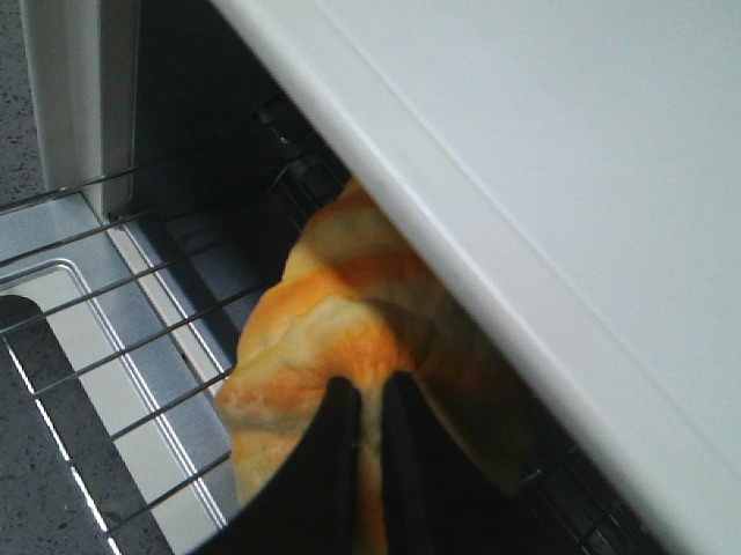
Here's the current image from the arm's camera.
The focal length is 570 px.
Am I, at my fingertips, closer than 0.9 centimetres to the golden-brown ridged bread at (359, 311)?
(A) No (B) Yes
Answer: (A) No
